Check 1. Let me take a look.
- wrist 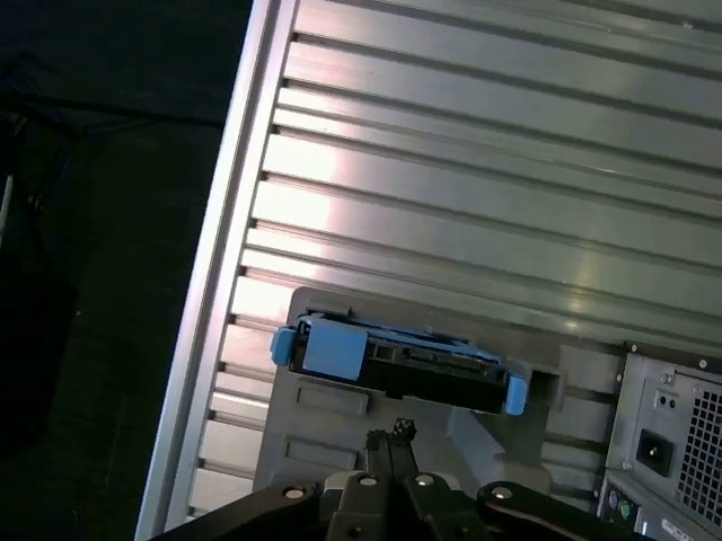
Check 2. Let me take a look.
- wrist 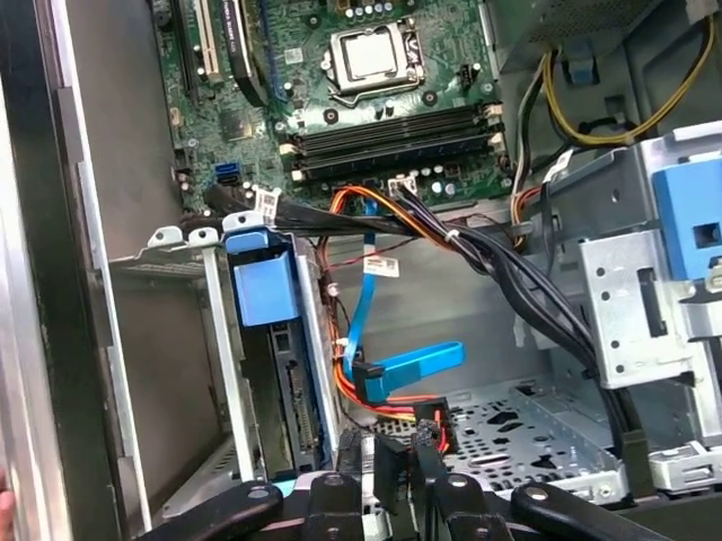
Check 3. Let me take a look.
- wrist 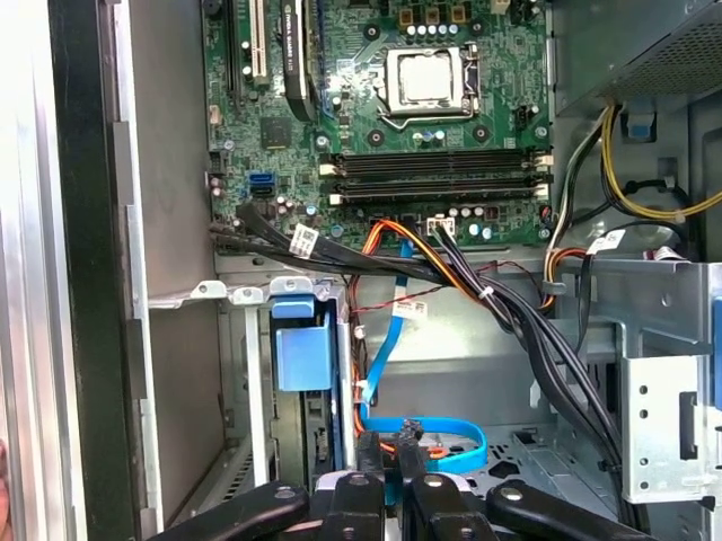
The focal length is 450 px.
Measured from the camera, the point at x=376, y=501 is 10cm away.
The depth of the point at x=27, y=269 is 34cm.
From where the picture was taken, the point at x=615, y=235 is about 25cm away.
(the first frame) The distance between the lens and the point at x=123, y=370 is 116cm.
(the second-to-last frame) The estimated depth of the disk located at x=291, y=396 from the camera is 19cm.
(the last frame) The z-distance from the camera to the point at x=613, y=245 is 24cm.
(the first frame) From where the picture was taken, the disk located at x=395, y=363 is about 21cm away.
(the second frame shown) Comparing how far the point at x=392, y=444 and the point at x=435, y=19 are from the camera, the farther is the point at x=435, y=19.
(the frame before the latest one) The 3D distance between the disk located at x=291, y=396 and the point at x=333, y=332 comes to 8cm.
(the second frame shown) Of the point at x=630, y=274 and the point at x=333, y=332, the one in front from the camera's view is the point at x=630, y=274.
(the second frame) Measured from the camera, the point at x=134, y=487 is 18cm away.
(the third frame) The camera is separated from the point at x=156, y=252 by 23cm.
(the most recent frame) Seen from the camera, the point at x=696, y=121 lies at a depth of 32cm.
